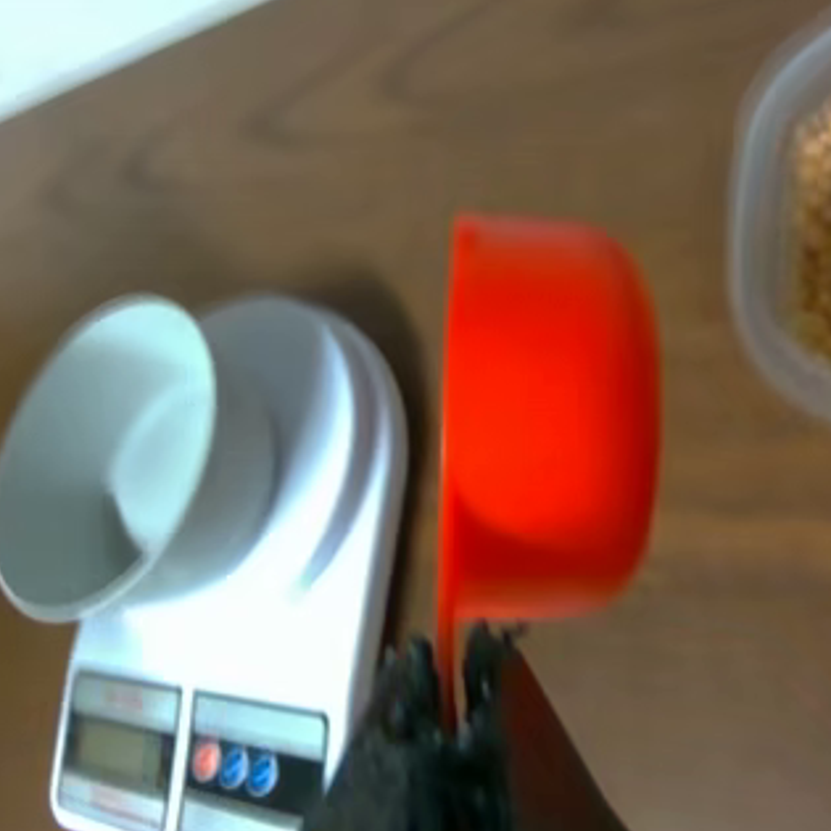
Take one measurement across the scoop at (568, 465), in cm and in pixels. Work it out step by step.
Real size ~ 2.4 cm
Endpoints: (440, 462), (654, 468)
Size in pixels = sqrt((654 - 440)**2 + (468 - 462)**2) = 214 px
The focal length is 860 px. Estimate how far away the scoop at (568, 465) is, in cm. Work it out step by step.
Distance = focal length * real size / size in pixels = 860 * 2.4 / 214 = 9.6 cm
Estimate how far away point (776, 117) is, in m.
0.223
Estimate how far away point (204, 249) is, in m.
0.463
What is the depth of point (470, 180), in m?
0.373
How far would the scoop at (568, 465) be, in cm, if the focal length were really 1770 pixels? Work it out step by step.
Distance = focal length * real size / size in pixels = 1770 * 2.4 / 214 = 19.9 cm
